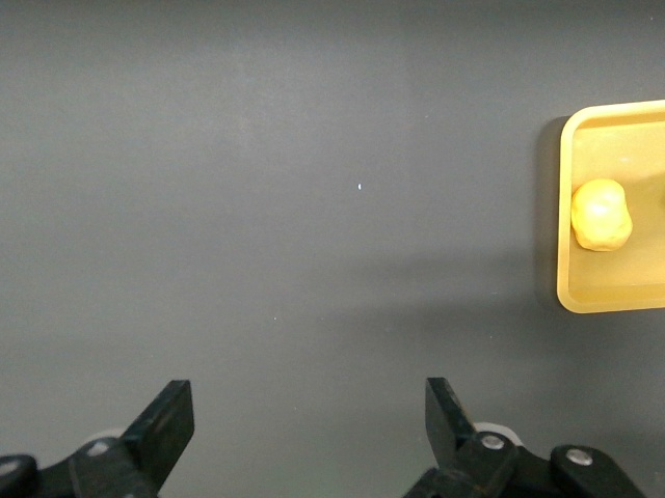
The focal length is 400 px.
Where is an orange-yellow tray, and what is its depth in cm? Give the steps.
Pixel: (615, 142)
Edge pixels: (610, 105), (610, 310)
Apparent size = 310 - 105 = 205 px
Real size ≈ 26.6 cm
Distance from the camera = focal length × real size / apparent size = 400 × 26.6 / 205 = 51.9 cm
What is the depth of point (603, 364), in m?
0.58
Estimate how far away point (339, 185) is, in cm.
53.6
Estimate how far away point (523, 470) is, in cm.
10.0
